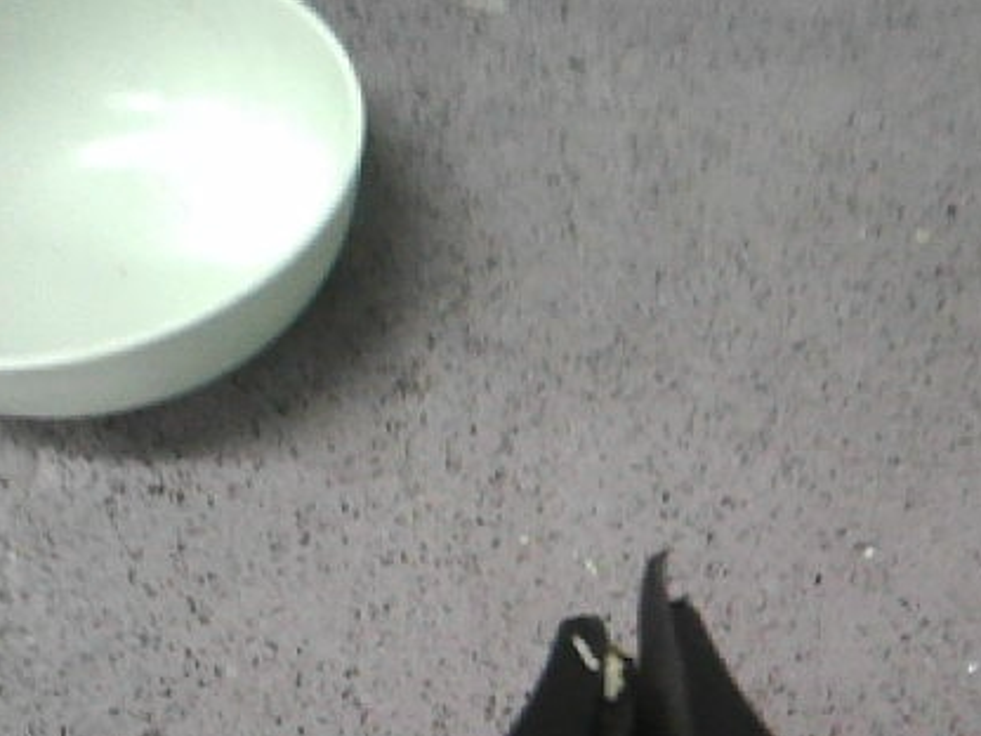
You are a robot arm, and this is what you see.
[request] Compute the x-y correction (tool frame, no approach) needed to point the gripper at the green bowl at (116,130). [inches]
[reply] It needs 5.5 in left and 0.9 in up.
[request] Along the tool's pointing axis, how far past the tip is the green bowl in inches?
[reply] I'd say 9.3 in.
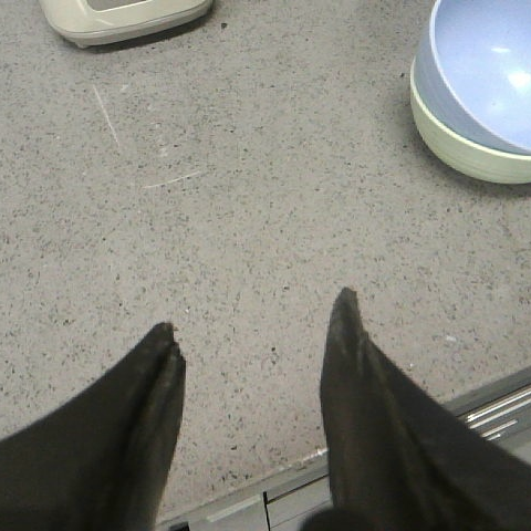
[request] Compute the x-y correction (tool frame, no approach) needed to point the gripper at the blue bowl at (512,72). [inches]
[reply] It needs 7.3 in right and 1.9 in up.
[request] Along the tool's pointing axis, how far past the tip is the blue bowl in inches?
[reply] I'd say 12.3 in.
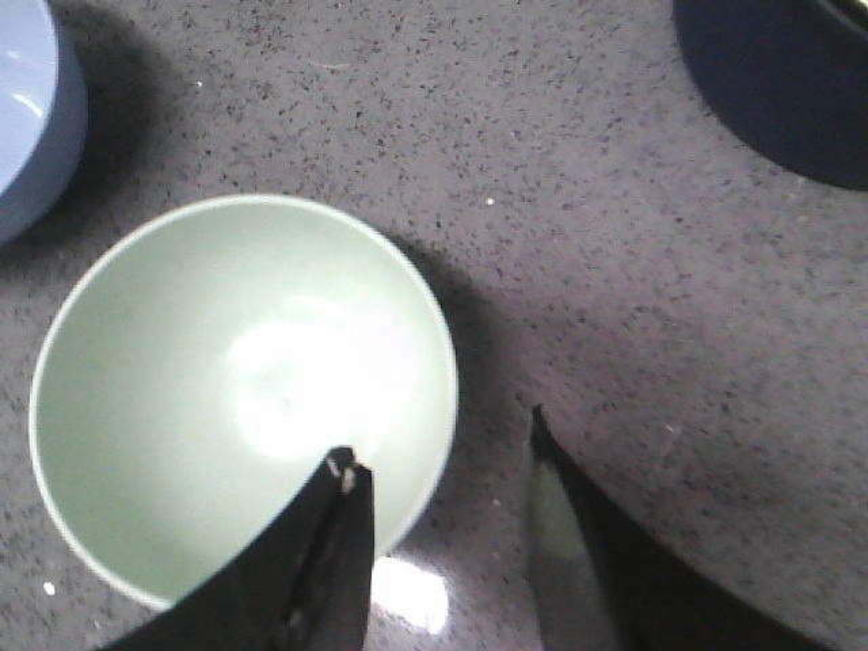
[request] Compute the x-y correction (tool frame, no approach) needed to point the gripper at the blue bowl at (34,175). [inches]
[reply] It needs 5.4 in left and 1.3 in up.
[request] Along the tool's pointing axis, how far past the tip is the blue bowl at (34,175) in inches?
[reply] I'd say 5.3 in.
